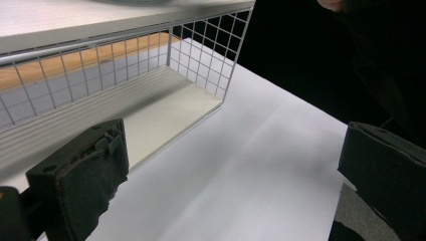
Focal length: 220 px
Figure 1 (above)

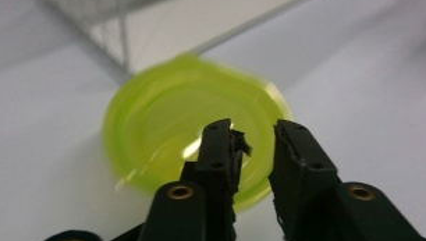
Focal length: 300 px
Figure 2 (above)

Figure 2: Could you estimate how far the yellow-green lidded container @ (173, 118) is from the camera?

18.7 cm

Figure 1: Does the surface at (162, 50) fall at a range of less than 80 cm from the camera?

yep

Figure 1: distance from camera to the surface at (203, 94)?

43.0 cm

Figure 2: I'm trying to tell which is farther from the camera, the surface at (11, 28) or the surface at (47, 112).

the surface at (11, 28)

